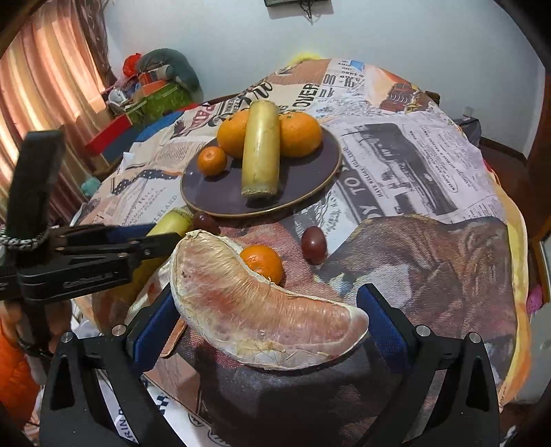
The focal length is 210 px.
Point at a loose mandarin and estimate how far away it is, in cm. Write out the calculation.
Pixel: (262, 262)
Edges: (243, 248), (283, 272)
Apparent size = sqrt((283 - 243)^2 + (272 - 248)^2) = 47 px
Actual size ≈ 3.3 cm
Distance from the camera = focal length * actual size / apparent size = 210 * 3.3 / 47 = 14.7 cm
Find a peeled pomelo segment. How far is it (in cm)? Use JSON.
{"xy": [262, 316], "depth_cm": 9.0}
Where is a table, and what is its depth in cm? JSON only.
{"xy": [430, 179], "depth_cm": 19.3}
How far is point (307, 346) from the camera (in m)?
0.086
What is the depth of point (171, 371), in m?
0.118
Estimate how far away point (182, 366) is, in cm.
11.9
